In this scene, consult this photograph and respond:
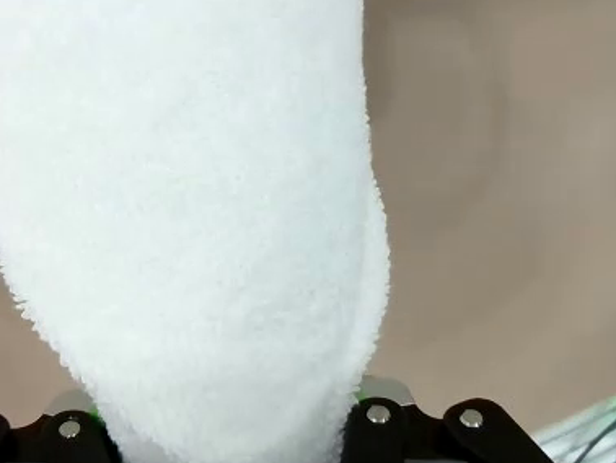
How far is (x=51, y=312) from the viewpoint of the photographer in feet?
0.264

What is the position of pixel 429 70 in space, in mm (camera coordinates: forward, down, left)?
(218, -60, -47)

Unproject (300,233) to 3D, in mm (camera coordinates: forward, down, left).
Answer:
(85, 0, 1)

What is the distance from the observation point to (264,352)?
0.089 meters

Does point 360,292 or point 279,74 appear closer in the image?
point 279,74

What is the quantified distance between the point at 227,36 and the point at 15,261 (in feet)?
0.146

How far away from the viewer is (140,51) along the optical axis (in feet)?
0.230

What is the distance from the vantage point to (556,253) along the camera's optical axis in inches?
10.36

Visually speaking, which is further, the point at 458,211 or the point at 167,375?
the point at 458,211

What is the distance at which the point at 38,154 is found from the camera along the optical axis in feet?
0.239

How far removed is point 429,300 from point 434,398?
5.5 cm

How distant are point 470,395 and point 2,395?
0.216 metres

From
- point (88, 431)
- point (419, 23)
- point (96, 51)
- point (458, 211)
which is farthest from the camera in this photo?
point (458, 211)

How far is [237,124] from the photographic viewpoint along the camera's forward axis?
0.076m

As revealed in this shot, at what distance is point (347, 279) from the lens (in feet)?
0.312

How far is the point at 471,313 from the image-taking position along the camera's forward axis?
0.857ft

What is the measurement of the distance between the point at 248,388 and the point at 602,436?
573 mm

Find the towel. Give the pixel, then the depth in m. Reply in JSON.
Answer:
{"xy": [171, 207], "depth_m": 0.077}
